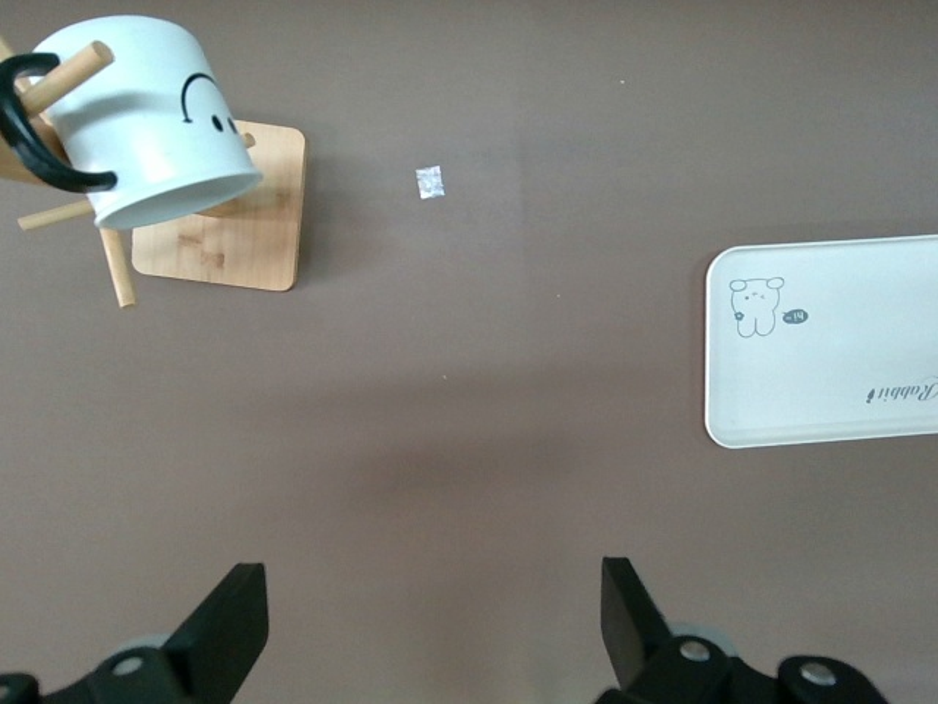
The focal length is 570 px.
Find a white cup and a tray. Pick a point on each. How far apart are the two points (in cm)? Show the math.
White cup: pixel (151, 121), depth ≈ 28.9 cm
Tray: pixel (822, 329), depth ≈ 61.3 cm
Offset in the image plane ≈ 55.3 cm
Depth offset = 61.3 - 28.9 = 32.4 cm
Distance = √(offset in the image plane² + depth offset²) = √(55.3² + 32.4²) = 64.1 cm
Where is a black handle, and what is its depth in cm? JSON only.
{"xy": [47, 167], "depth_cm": 26.4}
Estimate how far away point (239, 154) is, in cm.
32.0
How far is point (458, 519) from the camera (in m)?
0.634
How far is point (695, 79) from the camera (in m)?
0.566
